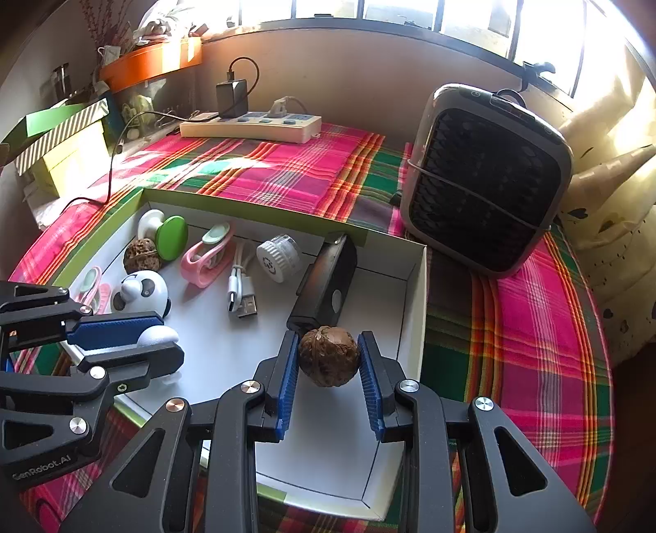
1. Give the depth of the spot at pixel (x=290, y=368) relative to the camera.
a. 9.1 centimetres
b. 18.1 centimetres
a
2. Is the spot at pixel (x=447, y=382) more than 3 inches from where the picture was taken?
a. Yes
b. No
a
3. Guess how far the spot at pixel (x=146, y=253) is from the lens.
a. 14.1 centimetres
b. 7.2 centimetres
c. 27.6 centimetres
a
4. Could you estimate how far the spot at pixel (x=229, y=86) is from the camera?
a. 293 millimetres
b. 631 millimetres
a
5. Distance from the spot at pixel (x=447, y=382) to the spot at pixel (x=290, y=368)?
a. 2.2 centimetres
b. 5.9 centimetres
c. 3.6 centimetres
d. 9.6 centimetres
d
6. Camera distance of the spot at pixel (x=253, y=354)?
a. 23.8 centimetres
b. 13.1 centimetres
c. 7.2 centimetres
b
